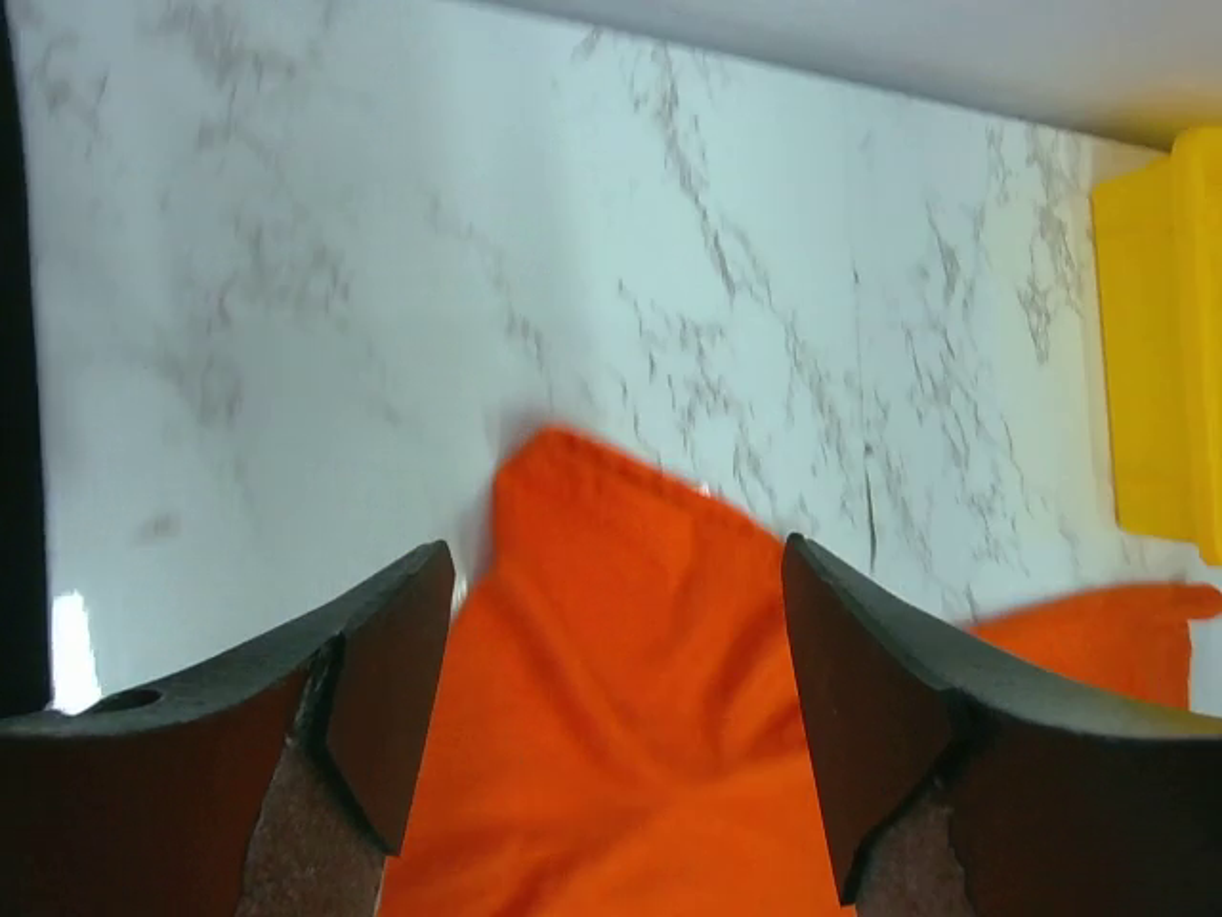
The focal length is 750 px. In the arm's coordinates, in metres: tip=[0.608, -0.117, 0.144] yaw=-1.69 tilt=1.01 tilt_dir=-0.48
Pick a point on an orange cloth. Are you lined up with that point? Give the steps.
Orange cloth: pixel (617, 768)
Spot straight below the gripper: (440, 527)
Gap right in the picture ≈ 0.071 m
Gap up in the picture ≈ -0.097 m
Picture right, in the arm's axes = (cos(yaw), sin(yaw)) = (cos(-1.69), sin(-1.69)) = (-0.119, -0.993)
Picture up, in the arm's axes = (-sin(yaw), cos(yaw)) = (0.993, -0.119)
Move = gap right × picture right + gap up × picture up = 0.071 × (-0.119, -0.993) + (-0.097) × (0.993, -0.119) = (-0.105, -0.059) m
New position = tip + move = (0.608, -0.117) + (-0.105, -0.059) = (0.503, -0.176) m
Distance to move = √((-0.105)² + (-0.059)²) = 0.120 m
Lined up (within 0.02 m)? 0.120 ≥ 0.02, so no
